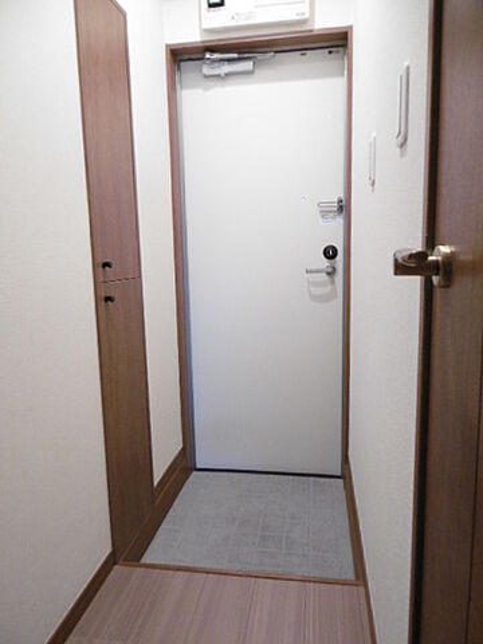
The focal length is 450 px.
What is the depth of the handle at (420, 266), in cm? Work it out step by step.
Edges: (392, 266), (453, 266)
Actual size ~ 7.0 cm
Size in the image = 453 - 392 = 61 px
Depth = focal length * actual size / size in the image = 450 * 7.0 / 61 = 51.6 cm
